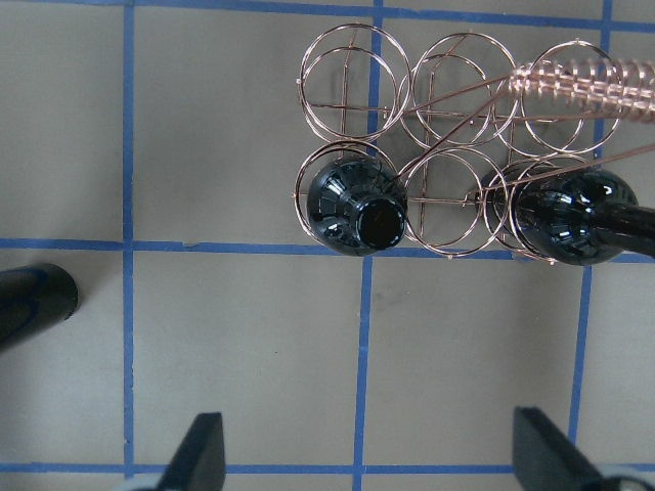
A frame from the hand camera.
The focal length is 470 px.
**Question:** From the wrist camera, does the basket near 450,123 show up left or right of the gripper?
[A] left [B] right
**Answer:** [B]

**Question:** From the wrist camera, does the coil-wrapped handle near 583,86 show up left or right of the gripper?
[A] right [B] left
**Answer:** [A]

**Question:** What forward distance along the tool axis separates the fingertips from the coil-wrapped handle near 583,86?
**Answer:** 0.017 m.

**Question:** How far does the basket near 450,123 lie from the point of view of this shot?
[A] 0.705 m [B] 0.481 m
**Answer:** [B]

